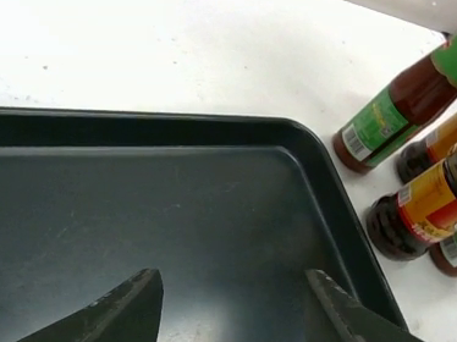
> The black tray near (7,215) — left of the gripper or not? Write 1 for yes and 0 for no.
1
> If we only count the gripper's forward direction, how far is the black tray near (7,215) from the fingertips? Tell me briefly.
Roughly 10.7 cm ahead of the tips.
